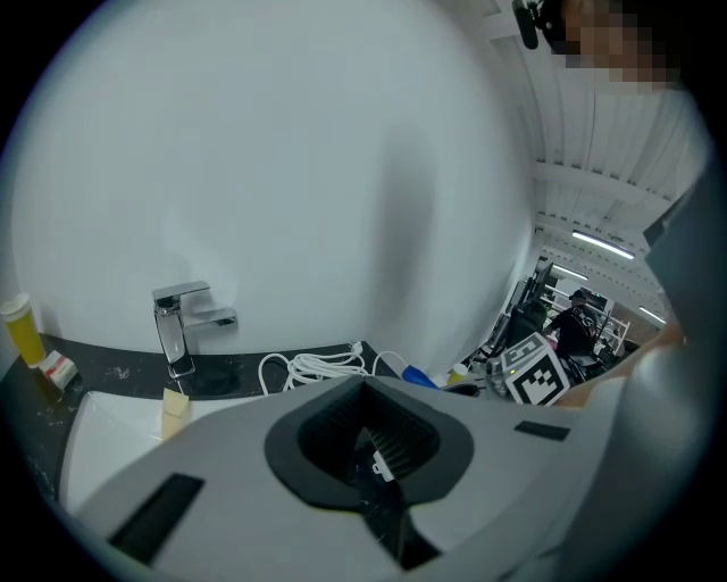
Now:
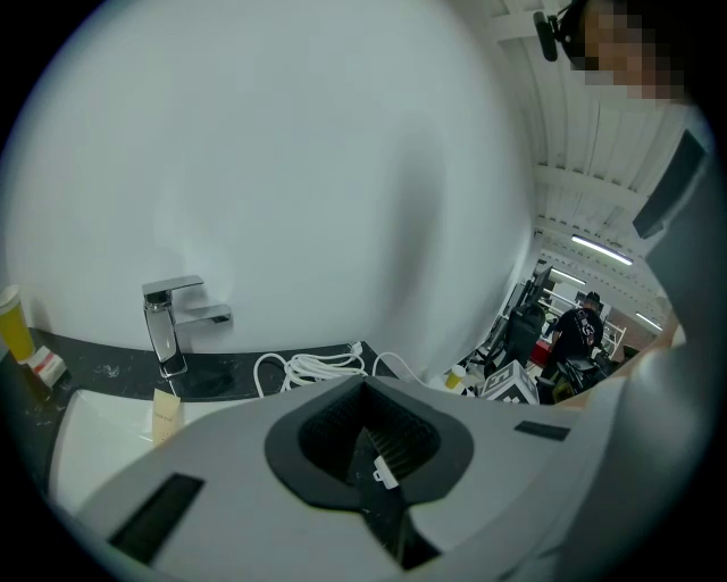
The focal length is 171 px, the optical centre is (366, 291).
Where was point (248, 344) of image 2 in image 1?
[252, 345]
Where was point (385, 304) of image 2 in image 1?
[384, 304]
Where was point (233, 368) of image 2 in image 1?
[238, 368]
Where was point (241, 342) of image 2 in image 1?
[246, 343]
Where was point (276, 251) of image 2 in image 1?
[278, 256]
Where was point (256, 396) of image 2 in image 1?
[260, 393]
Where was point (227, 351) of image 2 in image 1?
[233, 352]
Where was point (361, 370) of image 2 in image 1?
[362, 368]
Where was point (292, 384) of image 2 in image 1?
[295, 382]
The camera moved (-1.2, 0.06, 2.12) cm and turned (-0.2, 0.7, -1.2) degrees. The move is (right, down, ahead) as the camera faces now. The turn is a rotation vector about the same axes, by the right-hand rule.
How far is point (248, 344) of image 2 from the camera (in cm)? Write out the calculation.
Match in image 1: (252, 345)
Lens distortion: too large to triangulate
Estimated depth ≈ 45.3 cm
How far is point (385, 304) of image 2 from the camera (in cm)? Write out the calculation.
Match in image 1: (384, 304)
Lens distortion: small
Corrected for the turn = (384, 304) rotated by (0.2, -0.7, 1.2) degrees = (382, 304)
Shift in x = 382 - 385 = -3 px, too small to triangulate
Estimated depth ≈ 71.9 cm
